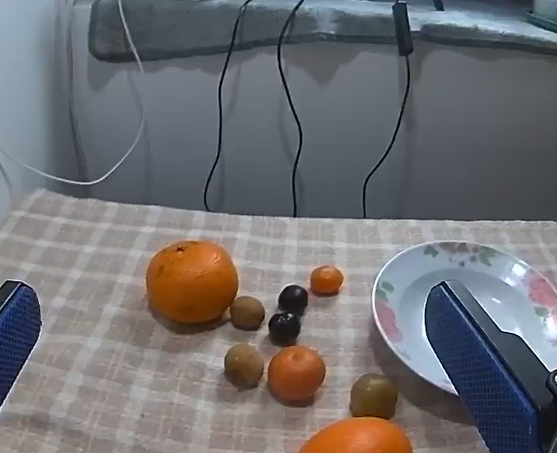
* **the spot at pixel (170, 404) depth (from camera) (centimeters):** 29.8
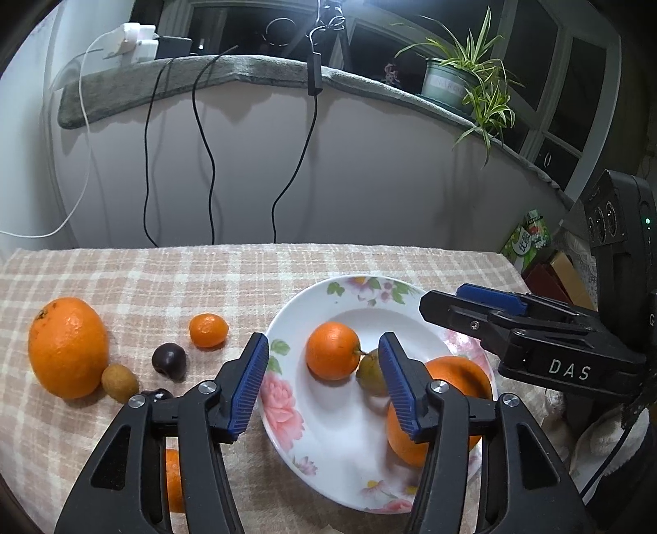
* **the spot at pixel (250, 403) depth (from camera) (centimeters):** 8.3
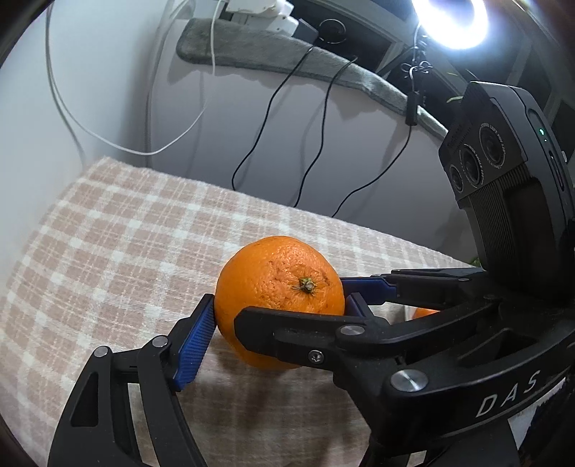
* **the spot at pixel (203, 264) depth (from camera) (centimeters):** 17.6
